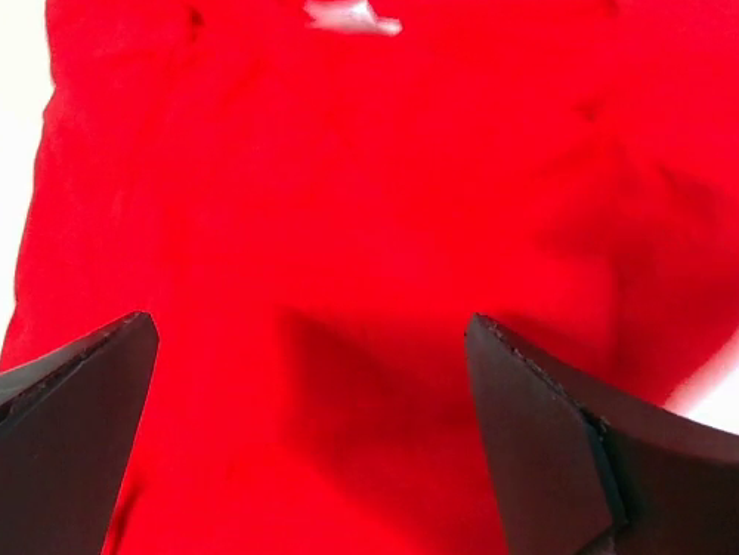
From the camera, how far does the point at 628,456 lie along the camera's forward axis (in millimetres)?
72

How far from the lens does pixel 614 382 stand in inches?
7.00

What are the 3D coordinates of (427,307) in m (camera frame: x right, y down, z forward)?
(0.019, 0.010, 0.195)

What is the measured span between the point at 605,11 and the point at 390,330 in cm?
11.7

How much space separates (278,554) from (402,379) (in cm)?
9.3

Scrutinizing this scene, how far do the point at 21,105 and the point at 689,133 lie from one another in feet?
0.90

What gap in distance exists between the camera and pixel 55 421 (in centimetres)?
9.3

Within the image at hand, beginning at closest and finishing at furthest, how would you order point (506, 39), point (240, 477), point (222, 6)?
point (506, 39) → point (222, 6) → point (240, 477)

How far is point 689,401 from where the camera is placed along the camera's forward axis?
173 mm

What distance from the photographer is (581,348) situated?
0.18 metres

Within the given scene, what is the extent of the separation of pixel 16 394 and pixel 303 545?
6.58 inches

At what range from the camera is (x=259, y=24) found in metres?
0.20

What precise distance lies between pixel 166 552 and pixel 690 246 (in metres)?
0.23

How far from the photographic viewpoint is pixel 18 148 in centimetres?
26.4

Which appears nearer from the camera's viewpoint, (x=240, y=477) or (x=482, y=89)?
(x=482, y=89)

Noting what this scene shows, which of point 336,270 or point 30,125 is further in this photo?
point 30,125

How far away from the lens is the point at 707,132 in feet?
0.52

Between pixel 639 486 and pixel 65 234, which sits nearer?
pixel 639 486

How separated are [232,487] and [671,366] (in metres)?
0.17

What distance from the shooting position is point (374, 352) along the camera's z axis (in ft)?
0.67

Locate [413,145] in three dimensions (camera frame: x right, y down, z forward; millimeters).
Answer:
(14, -44, 192)

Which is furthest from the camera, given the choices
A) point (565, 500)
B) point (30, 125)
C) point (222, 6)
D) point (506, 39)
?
point (30, 125)

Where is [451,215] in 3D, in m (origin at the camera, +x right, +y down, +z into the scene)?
(0.026, -0.020, 0.190)
